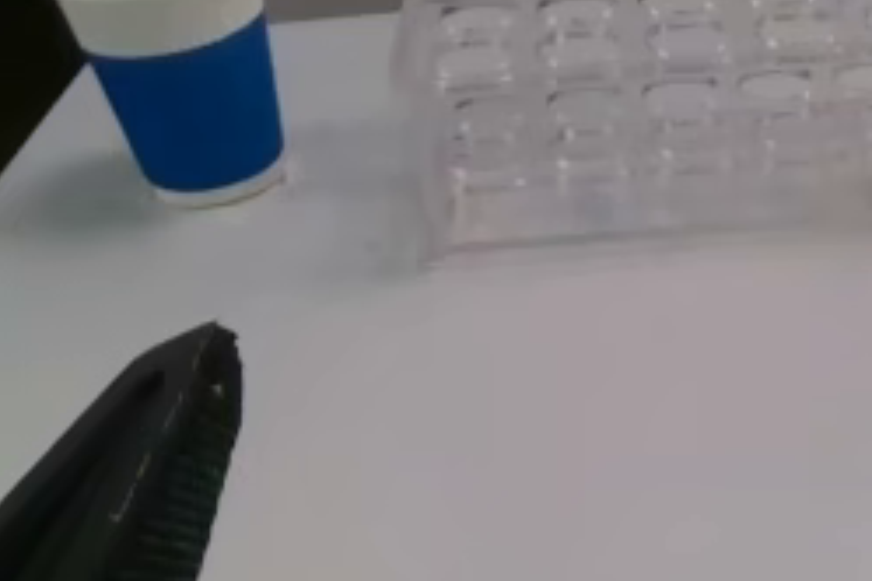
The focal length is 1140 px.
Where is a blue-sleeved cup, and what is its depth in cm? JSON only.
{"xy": [145, 22], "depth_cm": 40.4}
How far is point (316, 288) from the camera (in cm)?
41.4
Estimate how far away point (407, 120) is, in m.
0.387
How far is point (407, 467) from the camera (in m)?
0.336
